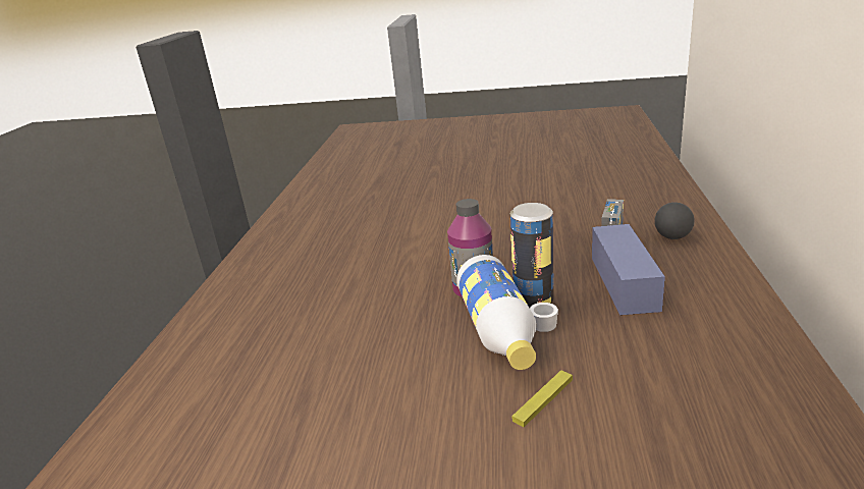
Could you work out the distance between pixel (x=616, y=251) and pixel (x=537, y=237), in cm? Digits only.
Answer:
13.3
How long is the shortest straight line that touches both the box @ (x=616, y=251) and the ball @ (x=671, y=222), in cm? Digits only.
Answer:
6.6
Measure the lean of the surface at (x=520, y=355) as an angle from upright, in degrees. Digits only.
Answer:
1
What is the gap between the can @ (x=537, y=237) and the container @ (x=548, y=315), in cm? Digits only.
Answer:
1.5
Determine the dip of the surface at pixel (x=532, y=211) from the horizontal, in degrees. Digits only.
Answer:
0
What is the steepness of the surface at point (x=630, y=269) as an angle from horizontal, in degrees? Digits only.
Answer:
0
